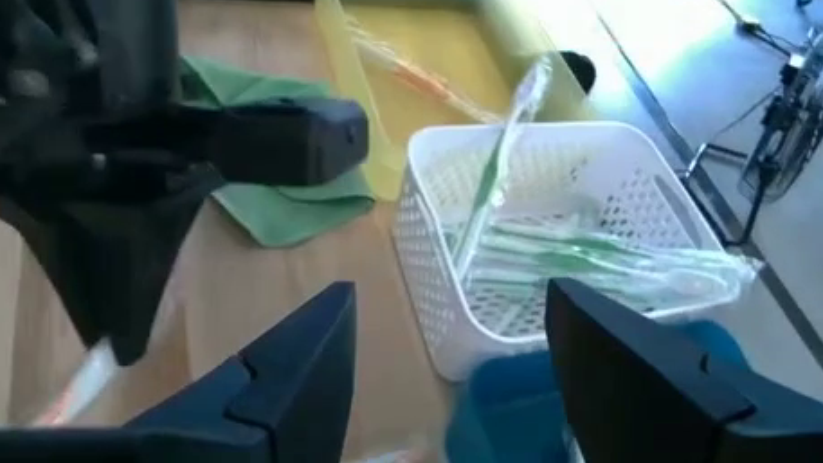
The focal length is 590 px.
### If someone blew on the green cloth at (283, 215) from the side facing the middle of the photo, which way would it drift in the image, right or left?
Left

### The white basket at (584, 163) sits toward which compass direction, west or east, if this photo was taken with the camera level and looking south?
West

